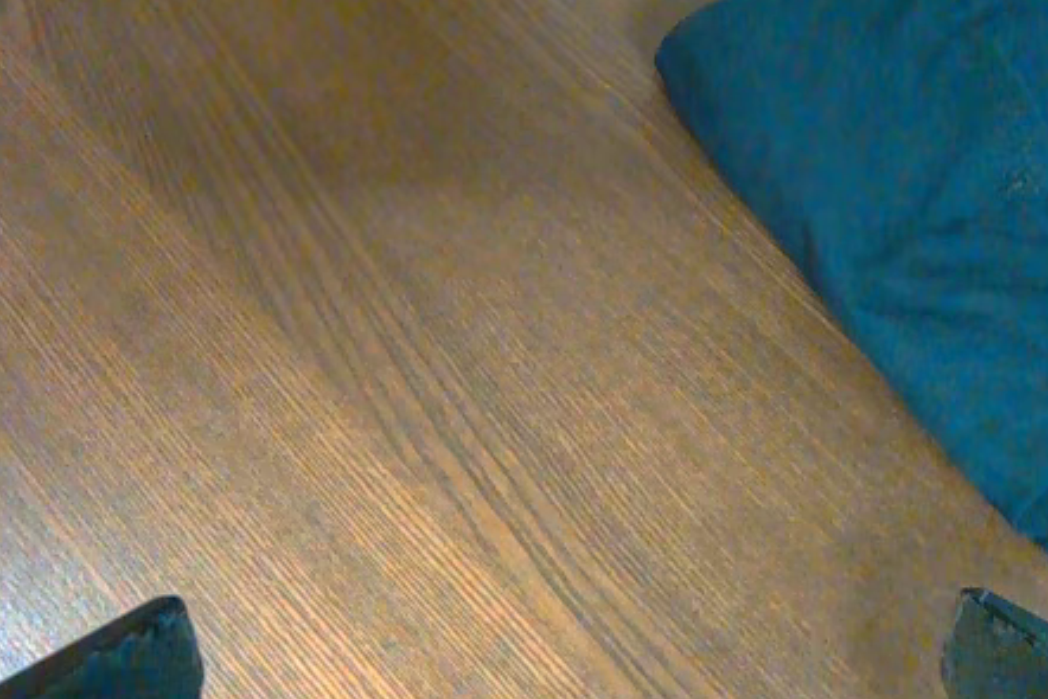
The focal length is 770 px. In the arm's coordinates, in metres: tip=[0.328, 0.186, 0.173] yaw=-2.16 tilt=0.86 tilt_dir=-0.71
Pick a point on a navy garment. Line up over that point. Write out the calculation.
Navy garment: at (1046, 219)
Going straight down, the gripper lands at: (503, 668)
Gap right in the picture ≈ 0.217 m
Gap up in the picture ≈ 0.176 m
Picture right, in the arm's axes = (cos(yaw), sin(yaw)) = (cos(-2.16), sin(-2.16)) = (-0.556, -0.831)
Picture up, in the arm's axes = (-sin(yaw), cos(yaw)) = (0.831, -0.556)
Move = gap right × picture right + gap up × picture up = 0.217 × (-0.556, -0.831) + 0.176 × (0.831, -0.556) = (0.026, -0.278) m
Goal = tip + move = (0.328, 0.186) + (0.026, -0.278) = (0.354, -0.092) m
Distance to move = √(0.026² + (-0.278)²) = 0.279 m
Lined up to begin with (within 0.02 m)? 0.279 ≥ 0.02, so no
